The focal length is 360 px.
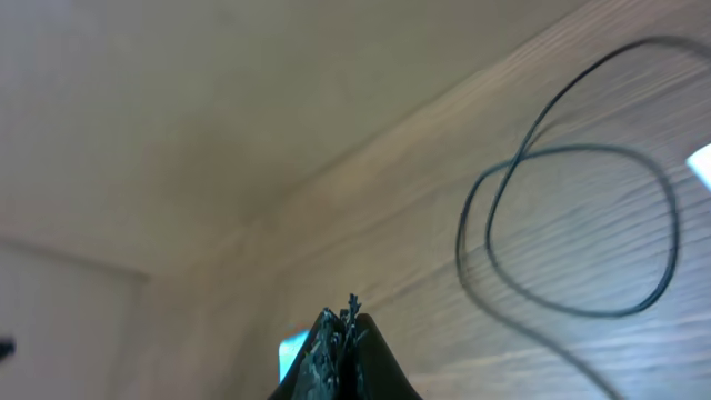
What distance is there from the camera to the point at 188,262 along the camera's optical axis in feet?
3.02

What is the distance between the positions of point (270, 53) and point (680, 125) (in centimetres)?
46.9

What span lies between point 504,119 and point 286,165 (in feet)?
1.28

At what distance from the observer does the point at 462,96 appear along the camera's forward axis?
0.54 metres

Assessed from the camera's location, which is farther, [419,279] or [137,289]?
[137,289]

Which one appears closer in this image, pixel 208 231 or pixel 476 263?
pixel 476 263

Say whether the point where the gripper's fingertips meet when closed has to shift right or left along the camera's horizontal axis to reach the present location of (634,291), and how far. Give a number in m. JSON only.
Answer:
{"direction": "right", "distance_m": 0.247}

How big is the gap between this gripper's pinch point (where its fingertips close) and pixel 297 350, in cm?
49.5

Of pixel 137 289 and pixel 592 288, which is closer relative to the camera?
pixel 592 288

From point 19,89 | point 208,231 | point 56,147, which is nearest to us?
point 19,89

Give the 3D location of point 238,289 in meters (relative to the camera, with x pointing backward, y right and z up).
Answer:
(-0.723, -0.229, -0.183)

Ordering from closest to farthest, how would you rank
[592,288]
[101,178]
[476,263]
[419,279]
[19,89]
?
[592,288], [476,263], [419,279], [19,89], [101,178]

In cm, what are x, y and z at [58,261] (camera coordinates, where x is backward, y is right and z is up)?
(-91.9, -75.7, -16.3)

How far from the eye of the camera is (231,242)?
81.5 cm

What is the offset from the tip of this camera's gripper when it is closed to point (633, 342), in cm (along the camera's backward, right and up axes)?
(-20.5, 23.7, -8.7)

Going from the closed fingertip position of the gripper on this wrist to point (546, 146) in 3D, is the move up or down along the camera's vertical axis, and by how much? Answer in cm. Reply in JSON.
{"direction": "up", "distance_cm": 9.6}

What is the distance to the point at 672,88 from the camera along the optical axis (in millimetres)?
356

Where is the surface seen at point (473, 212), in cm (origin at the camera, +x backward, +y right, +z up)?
(-44.6, 15.0, -1.8)

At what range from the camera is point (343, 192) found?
2.053ft

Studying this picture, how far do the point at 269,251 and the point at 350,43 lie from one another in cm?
41.2

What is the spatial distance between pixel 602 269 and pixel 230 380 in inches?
23.28

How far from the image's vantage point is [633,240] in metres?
0.33

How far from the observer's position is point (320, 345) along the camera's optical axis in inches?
2.80

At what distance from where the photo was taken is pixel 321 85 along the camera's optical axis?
54.0cm

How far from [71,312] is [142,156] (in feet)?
1.83

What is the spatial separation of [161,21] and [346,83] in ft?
0.83

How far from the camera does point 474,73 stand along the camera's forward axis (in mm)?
535
